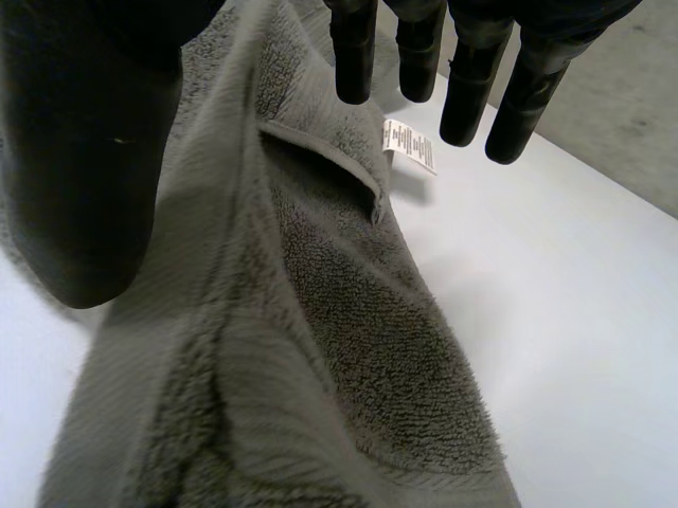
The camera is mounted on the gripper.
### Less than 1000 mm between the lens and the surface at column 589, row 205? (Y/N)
Y

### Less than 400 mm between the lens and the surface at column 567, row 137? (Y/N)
N

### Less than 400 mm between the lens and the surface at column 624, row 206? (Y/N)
N

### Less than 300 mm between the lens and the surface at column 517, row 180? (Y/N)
N

